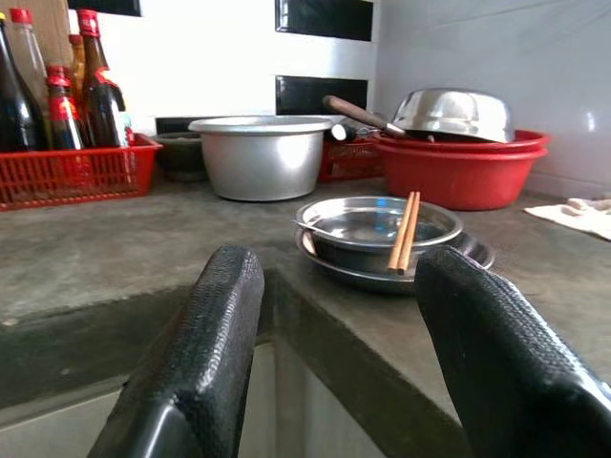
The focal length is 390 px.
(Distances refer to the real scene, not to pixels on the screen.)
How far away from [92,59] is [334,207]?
458mm

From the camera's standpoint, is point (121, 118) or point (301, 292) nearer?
point (301, 292)

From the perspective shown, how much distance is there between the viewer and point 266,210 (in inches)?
22.88

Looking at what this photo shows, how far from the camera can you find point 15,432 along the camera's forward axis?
31.8 centimetres

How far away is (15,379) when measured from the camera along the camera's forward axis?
0.996 ft

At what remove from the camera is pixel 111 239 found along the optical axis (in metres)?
0.459

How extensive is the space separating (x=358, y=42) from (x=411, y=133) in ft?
1.684

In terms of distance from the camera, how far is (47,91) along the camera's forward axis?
24.31 inches

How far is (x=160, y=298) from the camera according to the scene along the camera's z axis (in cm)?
34.3

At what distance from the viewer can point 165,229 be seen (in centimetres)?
49.4

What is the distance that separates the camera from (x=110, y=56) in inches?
29.83

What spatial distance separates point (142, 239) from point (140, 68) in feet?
1.611

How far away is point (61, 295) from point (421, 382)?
29.6cm

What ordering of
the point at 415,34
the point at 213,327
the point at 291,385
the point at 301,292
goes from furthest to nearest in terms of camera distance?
the point at 415,34 > the point at 291,385 > the point at 301,292 > the point at 213,327

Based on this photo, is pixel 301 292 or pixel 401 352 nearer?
pixel 401 352

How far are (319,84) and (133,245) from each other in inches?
27.11

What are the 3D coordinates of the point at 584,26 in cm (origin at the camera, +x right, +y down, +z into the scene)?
(44.6, -31.6, 61.8)

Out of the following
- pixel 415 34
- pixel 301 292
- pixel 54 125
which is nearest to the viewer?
pixel 301 292

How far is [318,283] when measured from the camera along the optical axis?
358mm

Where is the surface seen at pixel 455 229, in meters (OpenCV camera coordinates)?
(0.136, 0.004, 0.349)

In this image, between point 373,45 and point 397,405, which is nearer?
point 397,405

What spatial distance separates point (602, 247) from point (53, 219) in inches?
27.64

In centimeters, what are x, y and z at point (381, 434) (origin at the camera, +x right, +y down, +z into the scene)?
(5.3, 14.6, 26.9)
